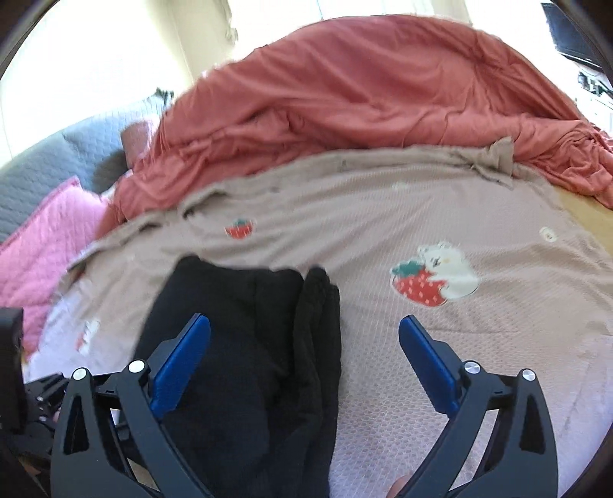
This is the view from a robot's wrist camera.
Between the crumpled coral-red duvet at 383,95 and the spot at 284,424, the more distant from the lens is the crumpled coral-red duvet at 383,95.
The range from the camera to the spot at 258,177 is 49.3 cm.
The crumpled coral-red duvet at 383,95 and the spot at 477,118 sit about 23.0 cm from each other.
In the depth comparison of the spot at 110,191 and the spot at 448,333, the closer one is the spot at 448,333.
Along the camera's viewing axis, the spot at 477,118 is 34.4 cm out.
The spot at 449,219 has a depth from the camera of 27.7 cm.
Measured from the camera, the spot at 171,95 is 134.6 cm away.
